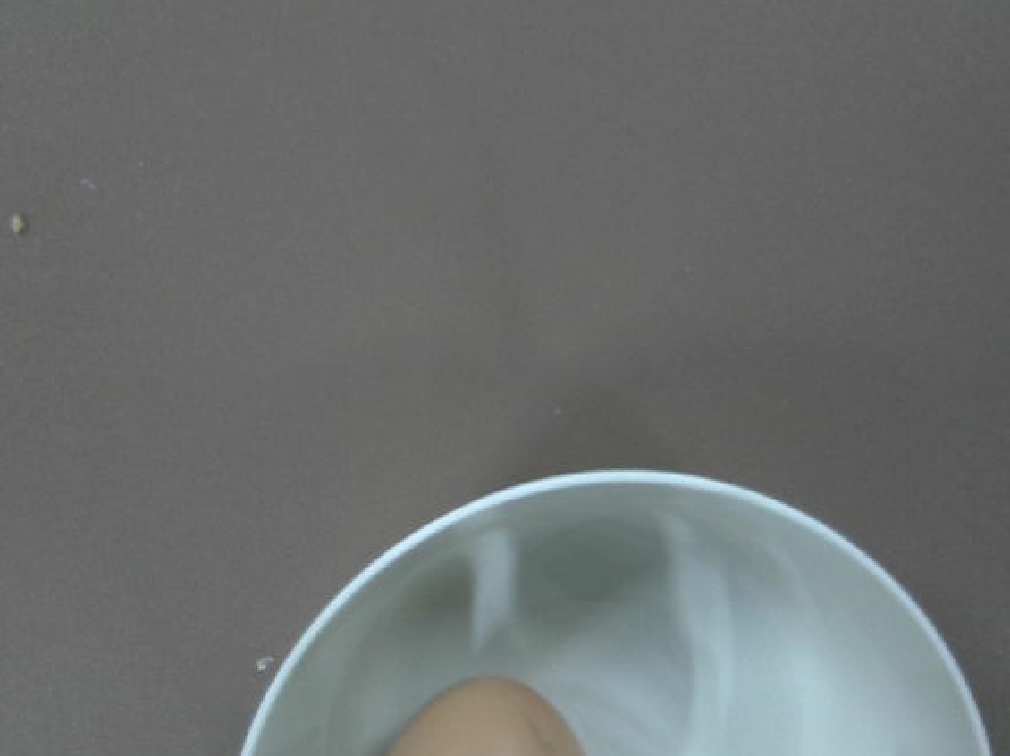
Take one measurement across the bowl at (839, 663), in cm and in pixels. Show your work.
Actual size ≈ 10.9 cm
Edges: (302, 638), (939, 638)
Apparent size = 939 − 302 = 637 px
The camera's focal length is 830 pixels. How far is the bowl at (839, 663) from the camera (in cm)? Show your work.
Depth = focal length × actual size ÷ apparent size = 830 × 10.9 ÷ 637 = 14.2 cm
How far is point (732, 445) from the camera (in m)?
0.177
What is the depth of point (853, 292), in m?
0.178
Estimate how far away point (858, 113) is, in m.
0.178
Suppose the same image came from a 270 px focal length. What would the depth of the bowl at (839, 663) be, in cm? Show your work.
Depth = focal length × actual size ÷ apparent size = 270 × 10.9 ÷ 637 = 4.6 cm
